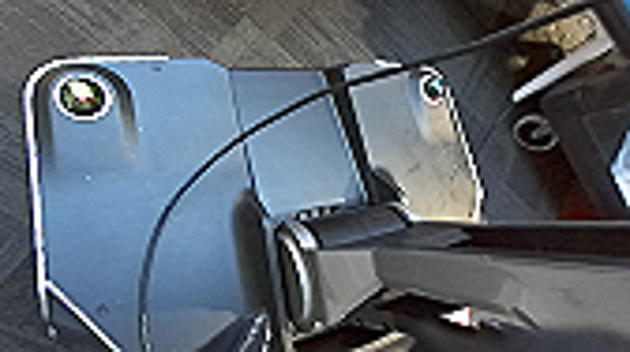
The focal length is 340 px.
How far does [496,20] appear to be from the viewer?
1182mm

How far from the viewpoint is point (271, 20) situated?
807mm

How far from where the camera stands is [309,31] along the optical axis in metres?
0.851

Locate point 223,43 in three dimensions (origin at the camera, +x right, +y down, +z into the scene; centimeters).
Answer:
(-19.5, -31.8, 74.7)

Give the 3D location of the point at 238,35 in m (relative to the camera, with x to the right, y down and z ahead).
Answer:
(-0.165, -0.343, 0.765)

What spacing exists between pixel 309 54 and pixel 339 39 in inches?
4.35

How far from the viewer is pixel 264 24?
2.618 feet

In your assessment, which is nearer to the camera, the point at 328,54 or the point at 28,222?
the point at 28,222

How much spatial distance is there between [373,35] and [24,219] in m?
0.900

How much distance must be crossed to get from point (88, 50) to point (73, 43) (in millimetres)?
26

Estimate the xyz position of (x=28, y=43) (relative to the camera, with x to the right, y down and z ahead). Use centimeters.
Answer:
(-49.7, -25.1, 58.6)

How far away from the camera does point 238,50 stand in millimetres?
761

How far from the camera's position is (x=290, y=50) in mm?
821

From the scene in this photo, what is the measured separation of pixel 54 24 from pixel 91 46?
6.6 cm

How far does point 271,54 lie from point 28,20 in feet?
1.504

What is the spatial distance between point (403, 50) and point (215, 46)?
1.820ft

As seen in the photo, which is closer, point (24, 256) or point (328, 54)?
point (24, 256)

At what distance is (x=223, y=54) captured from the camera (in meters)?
0.744

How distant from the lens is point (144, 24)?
677 mm

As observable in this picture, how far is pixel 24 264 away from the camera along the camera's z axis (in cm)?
55.2
